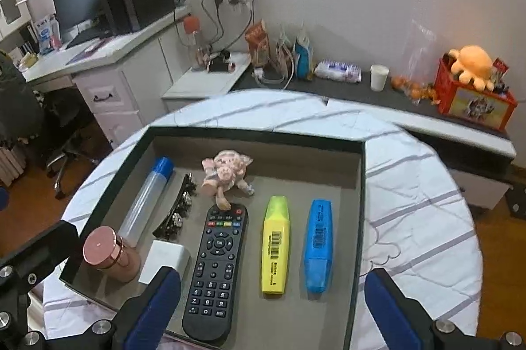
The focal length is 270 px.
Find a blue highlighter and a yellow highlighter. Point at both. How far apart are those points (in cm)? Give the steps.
Blue highlighter: pixel (319, 233), depth ≈ 26.5 cm
Yellow highlighter: pixel (276, 221), depth ≈ 27.5 cm
Gap across the image ≈ 4.3 cm
Depth gap = 27.5 - 26.5 = 1.0 cm
Total distance = √(gap across the image² + depth gap²) = √(4.3² + 1.0²) = 4.4 cm
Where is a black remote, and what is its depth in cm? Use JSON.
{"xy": [213, 289], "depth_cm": 23.8}
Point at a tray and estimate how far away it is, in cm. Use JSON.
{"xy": [299, 331], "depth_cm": 22.5}
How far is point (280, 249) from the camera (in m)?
0.26
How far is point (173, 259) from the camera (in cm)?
25.1
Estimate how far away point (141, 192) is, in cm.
31.1
